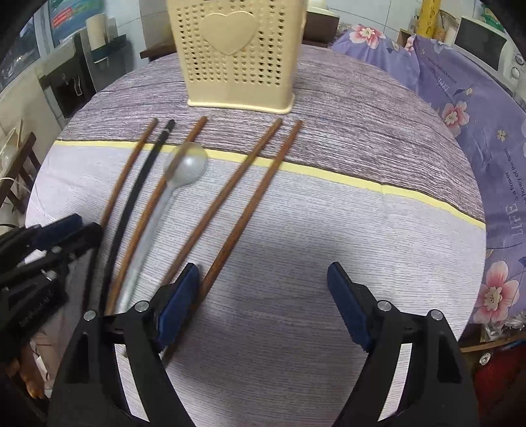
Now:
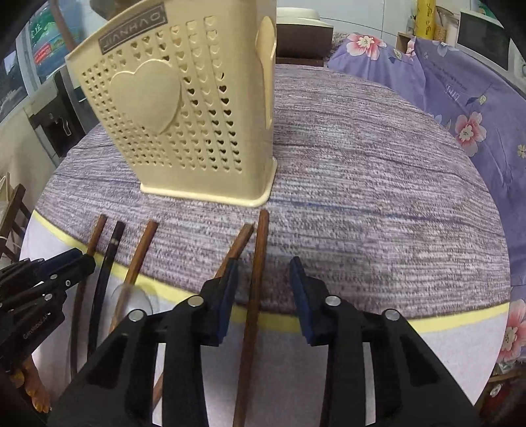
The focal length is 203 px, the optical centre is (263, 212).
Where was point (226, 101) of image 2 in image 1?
[281, 40]
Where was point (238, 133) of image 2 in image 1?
[283, 59]
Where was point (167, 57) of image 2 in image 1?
[252, 12]
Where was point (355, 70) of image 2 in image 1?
[355, 55]
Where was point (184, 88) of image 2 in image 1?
[257, 30]
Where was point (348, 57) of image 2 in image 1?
[350, 44]
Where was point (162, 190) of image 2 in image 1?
[209, 103]
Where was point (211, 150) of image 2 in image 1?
[261, 69]
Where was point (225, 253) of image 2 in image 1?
[263, 133]
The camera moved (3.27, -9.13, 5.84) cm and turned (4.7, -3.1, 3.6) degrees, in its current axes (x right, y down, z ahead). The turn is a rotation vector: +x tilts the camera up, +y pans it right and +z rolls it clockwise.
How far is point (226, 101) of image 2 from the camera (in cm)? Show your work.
Same point in image 1: (281, 40)
Lens distortion: too large to triangulate
Depth by eye ≈ 9.1 cm
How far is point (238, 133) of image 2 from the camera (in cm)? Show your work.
Same point in image 1: (283, 59)
Lens distortion: too large to triangulate
Depth by eye ≈ 10.6 cm
